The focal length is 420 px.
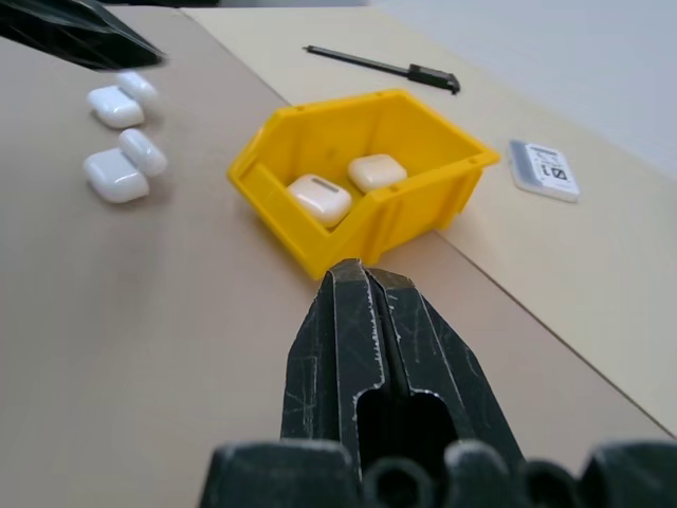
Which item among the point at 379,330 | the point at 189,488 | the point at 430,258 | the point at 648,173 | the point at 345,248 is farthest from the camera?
the point at 648,173

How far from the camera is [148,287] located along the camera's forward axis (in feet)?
0.84

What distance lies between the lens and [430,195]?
0.919ft

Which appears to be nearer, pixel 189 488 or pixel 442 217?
pixel 189 488

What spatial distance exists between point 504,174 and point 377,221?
248 mm

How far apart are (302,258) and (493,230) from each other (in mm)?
191

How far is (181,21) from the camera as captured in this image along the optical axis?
1.801 feet

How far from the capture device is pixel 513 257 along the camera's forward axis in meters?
0.35

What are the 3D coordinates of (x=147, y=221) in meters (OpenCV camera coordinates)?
(-0.130, -0.023, 0.291)

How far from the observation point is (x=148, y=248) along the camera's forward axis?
27.5 cm

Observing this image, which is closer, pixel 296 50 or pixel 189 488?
pixel 189 488

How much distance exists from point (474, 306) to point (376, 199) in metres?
0.12

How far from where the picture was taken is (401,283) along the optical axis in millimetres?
77

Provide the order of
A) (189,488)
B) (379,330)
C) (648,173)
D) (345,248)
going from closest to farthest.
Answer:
(379,330) → (189,488) → (345,248) → (648,173)

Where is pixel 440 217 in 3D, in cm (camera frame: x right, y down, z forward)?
(8.4, -2.9, 32.7)

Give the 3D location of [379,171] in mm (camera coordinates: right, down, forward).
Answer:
(39, -70, 355)

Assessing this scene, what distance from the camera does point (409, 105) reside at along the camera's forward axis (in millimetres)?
354

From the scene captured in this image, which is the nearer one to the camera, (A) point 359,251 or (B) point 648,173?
(A) point 359,251

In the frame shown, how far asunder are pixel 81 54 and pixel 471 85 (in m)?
0.55

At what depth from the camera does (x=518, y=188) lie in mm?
425

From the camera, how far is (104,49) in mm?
168

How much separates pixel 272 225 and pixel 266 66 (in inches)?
12.15

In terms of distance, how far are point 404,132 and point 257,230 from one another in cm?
15.7
